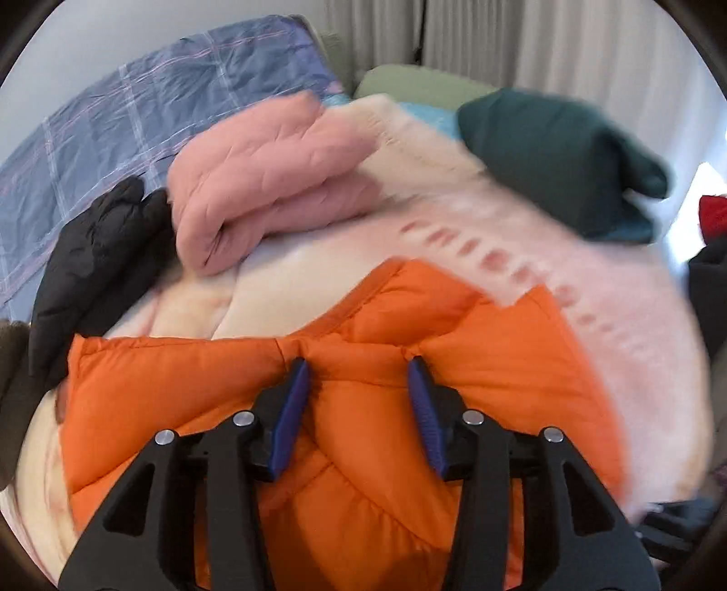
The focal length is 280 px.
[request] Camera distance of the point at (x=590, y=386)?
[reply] 88 millimetres.
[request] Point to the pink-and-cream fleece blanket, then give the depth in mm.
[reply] (x=567, y=282), 179 millimetres
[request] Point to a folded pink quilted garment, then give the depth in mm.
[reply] (x=263, y=181), 203 millimetres
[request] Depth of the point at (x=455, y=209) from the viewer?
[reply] 267 millimetres.
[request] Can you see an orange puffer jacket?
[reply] Yes.
